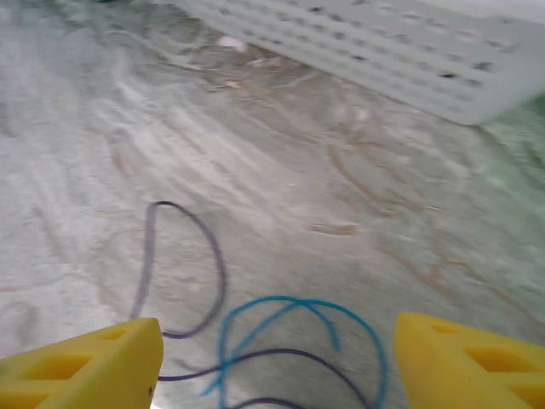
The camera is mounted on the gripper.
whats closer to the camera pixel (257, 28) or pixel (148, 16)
pixel (257, 28)
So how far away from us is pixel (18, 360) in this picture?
about 2.7in
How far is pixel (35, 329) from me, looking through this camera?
about 6.9in
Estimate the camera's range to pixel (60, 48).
about 9.6in
